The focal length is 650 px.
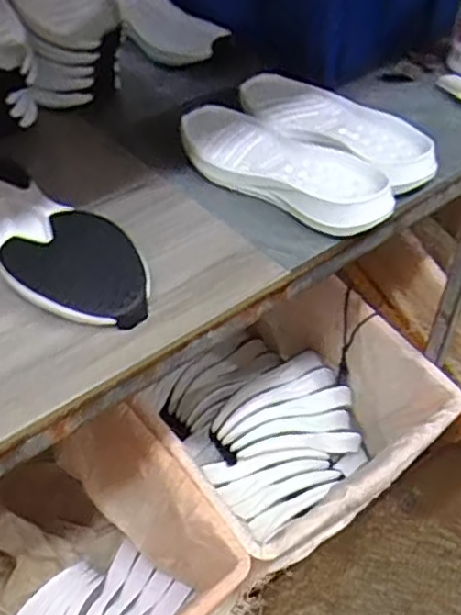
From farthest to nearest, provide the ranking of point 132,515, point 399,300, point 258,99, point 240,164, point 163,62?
point 399,300 → point 132,515 → point 163,62 → point 258,99 → point 240,164

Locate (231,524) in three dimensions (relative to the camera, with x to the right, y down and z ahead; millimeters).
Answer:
(1, 312, 911)

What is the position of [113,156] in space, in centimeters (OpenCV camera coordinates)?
(-14.3, -18.2, 80.5)

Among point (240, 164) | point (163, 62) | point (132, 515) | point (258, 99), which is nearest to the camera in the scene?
point (240, 164)

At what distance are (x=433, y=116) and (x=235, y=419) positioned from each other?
2.076ft

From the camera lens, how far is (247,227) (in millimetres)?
703

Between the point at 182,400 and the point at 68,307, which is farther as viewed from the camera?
the point at 182,400

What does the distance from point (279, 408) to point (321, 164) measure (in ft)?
2.035

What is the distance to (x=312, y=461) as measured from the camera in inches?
47.32

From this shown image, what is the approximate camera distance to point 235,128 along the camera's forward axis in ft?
2.633

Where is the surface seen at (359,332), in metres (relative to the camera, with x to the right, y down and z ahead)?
(0.241, 0.048, 1.210)

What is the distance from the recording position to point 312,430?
48.52 inches

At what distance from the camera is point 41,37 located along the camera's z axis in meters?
0.826

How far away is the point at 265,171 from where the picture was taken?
72.9 centimetres

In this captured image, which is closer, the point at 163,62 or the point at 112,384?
the point at 112,384

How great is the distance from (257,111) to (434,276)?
514 mm

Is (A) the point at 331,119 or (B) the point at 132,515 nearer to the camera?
(A) the point at 331,119

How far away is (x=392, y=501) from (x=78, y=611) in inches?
31.08

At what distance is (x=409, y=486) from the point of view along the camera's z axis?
1540 millimetres

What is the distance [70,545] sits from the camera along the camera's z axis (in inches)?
47.01

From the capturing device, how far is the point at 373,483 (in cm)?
98.9

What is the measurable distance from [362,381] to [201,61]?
66.4 cm

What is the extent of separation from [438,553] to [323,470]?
45.2 centimetres
